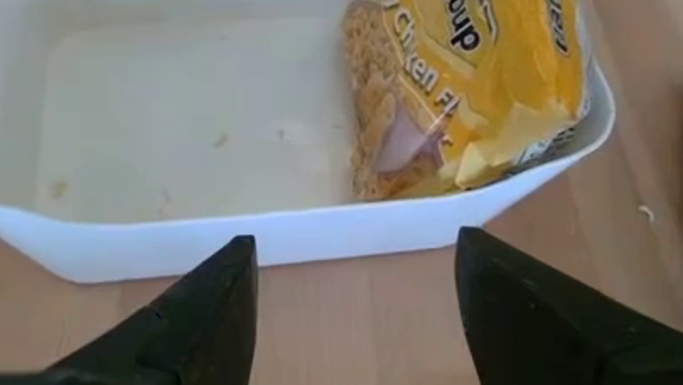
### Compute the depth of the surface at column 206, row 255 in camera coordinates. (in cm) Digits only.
17.8

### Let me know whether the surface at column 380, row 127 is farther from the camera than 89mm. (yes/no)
Yes

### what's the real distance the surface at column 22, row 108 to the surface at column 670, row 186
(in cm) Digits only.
28.7

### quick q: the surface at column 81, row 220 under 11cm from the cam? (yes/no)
No

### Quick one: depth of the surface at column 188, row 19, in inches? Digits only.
10.0

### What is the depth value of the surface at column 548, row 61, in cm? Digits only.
12.5

